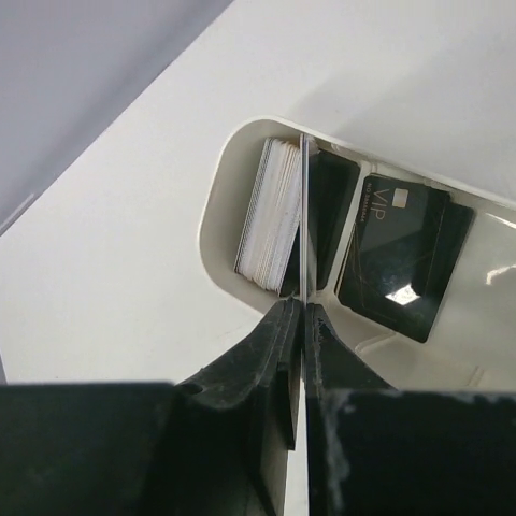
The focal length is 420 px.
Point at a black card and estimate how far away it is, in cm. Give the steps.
Pixel: (411, 231)
Edges: (373, 319), (423, 185)
Span in the image = sqrt((423 - 373)^2 + (319 - 185)^2) = 143 px
True span: about 8.9 cm
Depth = focal length * true span / span in the image = 420 * 8.9 / 143 = 26.1 cm
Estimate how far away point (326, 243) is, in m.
0.286
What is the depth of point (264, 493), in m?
0.074
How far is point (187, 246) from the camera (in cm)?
36.7
